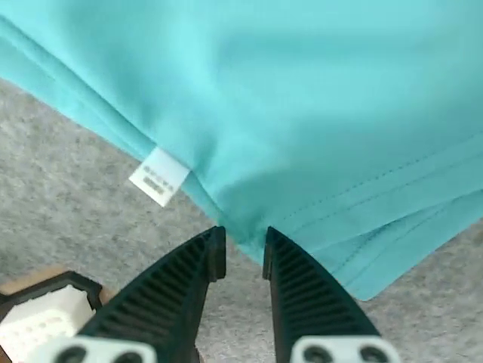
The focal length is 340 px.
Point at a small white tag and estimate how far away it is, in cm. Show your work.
Position in the image: (159, 176)
Endpoints: (146, 193), (174, 158)
Apparent span = √((174 - 146)² + (193 - 158)²) = 45 px
Physical span ≈ 1.7 cm
Depth = focal length × physical span / apparent span = 340 × 1.7 / 45 = 12.8 cm
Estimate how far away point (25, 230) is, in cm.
15.6
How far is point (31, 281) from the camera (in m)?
0.178
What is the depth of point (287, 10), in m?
0.096
